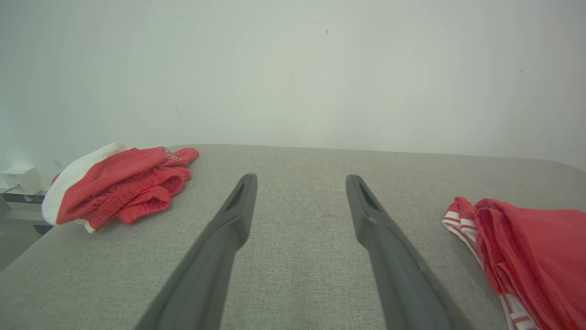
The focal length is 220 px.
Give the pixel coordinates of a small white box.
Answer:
(18, 178)

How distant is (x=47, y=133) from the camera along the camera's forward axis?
660 millimetres

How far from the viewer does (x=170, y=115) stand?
2.101 feet

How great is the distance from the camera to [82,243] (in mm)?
249

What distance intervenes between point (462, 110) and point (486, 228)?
1.845 feet

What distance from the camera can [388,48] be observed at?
0.56 meters

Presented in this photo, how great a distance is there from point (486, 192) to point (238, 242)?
42.4 centimetres

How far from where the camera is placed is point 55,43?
0.55m

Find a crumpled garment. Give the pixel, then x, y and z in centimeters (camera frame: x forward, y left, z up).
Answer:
(119, 183), at (26.8, 21.4, -1.1)

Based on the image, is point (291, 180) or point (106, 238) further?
point (291, 180)

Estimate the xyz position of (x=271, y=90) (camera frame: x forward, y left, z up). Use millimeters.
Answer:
(612, 60, 232)

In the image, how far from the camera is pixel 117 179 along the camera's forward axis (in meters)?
0.26

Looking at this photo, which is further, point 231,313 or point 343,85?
point 343,85

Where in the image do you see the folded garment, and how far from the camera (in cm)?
(536, 247), 20.1 cm

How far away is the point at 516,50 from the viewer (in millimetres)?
561

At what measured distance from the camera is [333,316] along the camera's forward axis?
191mm

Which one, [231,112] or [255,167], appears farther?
[231,112]

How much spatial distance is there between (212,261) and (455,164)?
20.46 inches

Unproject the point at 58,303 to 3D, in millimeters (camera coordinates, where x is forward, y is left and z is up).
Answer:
(192, 219, -121)

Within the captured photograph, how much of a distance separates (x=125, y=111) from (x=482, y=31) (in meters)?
1.00
